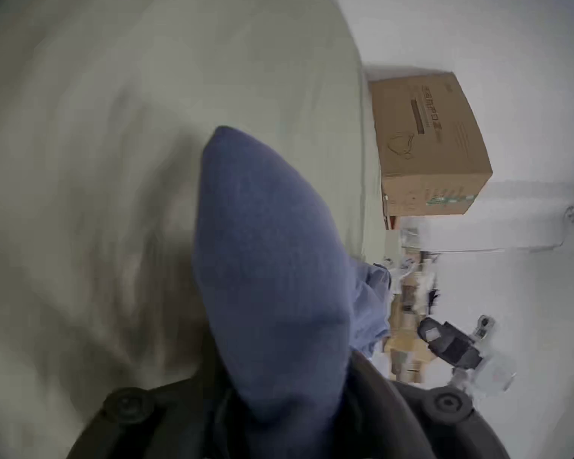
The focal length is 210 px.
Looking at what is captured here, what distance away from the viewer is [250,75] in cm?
10.7

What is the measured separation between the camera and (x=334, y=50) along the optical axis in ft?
0.95

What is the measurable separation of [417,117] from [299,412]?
1.08 m

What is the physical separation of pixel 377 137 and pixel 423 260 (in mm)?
2092

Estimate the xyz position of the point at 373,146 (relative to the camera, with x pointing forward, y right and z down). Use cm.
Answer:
(63.9, 28.6, -27.3)

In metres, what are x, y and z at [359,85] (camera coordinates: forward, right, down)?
(0.494, 0.202, -0.404)

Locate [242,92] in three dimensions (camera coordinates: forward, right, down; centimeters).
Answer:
(10.2, -2.5, -7.6)

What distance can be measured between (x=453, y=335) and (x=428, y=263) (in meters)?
2.60

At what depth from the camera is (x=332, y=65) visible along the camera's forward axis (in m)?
0.27

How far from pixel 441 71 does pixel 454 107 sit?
0.848 feet

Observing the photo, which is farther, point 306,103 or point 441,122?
point 441,122

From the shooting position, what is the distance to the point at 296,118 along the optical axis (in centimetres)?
15.5

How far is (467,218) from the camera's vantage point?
5.964 ft

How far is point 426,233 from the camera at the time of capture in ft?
4.30

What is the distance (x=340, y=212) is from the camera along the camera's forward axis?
0.25 meters

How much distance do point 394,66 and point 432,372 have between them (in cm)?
345.9

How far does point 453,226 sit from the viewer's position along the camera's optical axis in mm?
1994

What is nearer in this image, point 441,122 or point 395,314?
point 441,122

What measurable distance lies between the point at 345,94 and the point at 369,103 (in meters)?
0.52

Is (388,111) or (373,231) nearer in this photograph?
(373,231)

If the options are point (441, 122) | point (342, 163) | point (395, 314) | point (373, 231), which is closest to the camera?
point (342, 163)

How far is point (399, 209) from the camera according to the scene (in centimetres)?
107.7

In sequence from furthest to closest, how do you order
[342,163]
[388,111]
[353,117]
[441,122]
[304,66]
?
1. [388,111]
2. [441,122]
3. [353,117]
4. [342,163]
5. [304,66]
